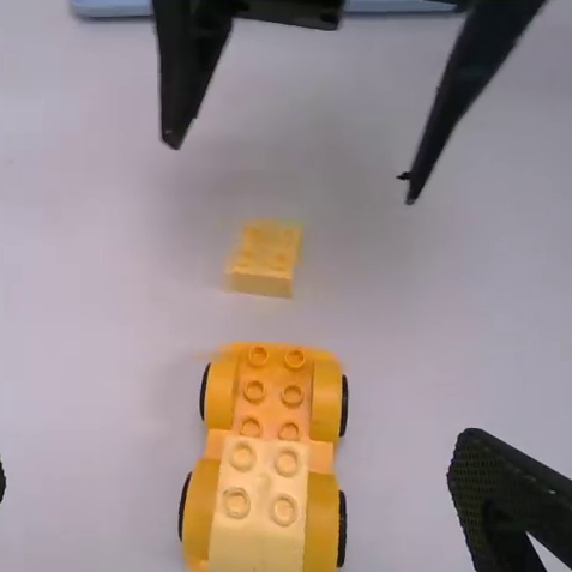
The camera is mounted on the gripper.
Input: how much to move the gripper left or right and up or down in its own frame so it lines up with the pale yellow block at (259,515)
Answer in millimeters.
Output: right 11 mm, then down 67 mm
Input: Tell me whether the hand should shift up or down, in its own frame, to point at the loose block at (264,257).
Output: down
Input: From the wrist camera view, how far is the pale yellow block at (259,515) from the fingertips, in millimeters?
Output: about 78 mm
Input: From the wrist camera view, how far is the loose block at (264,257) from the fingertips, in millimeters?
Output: about 164 mm
